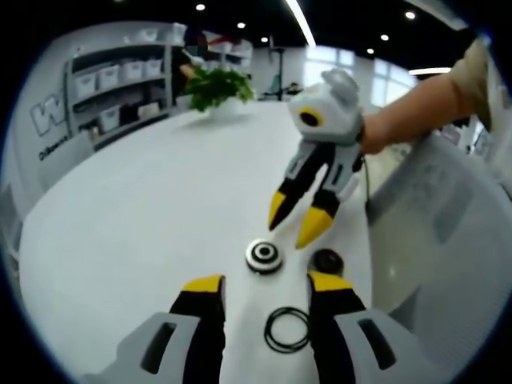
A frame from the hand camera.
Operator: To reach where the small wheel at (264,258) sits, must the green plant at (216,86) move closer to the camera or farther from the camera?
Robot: closer
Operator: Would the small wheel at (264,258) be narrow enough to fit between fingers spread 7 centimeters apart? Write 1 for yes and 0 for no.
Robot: 1
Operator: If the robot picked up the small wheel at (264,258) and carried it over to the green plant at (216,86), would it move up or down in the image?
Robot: up
